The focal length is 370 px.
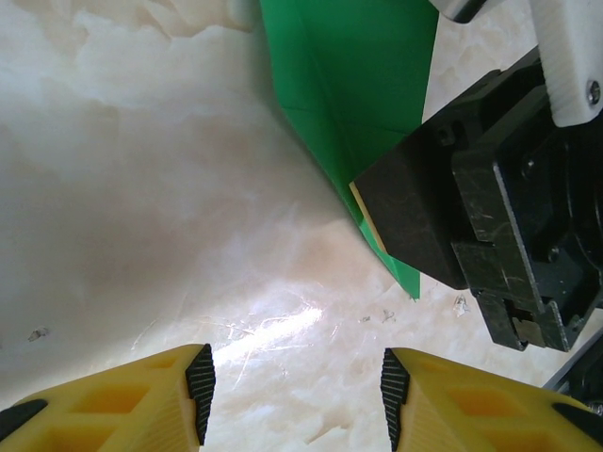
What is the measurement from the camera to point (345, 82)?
16.1 centimetres

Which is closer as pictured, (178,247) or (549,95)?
(549,95)

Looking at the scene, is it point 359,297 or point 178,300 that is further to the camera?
point 359,297

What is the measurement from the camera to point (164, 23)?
0.133 metres

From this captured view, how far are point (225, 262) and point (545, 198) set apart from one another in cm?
10.8

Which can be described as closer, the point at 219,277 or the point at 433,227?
the point at 433,227

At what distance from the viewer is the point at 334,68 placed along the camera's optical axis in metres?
0.161

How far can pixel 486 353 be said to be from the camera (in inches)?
9.70

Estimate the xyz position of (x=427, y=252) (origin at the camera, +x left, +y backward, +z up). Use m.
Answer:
(-0.047, -0.131, -0.008)

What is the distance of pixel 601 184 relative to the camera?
0.274 feet

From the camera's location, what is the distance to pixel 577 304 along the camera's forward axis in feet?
0.312

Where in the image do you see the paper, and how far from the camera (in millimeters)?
(358, 85), 158 millimeters

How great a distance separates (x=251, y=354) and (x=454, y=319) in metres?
0.138

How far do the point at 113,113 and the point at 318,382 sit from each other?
0.463 feet

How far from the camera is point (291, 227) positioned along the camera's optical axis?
163mm

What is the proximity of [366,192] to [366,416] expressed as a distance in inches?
4.77

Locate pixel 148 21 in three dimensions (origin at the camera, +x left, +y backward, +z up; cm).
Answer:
(5.2, -13.0, 7.4)

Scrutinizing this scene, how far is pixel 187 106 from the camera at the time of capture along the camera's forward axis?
138 millimetres
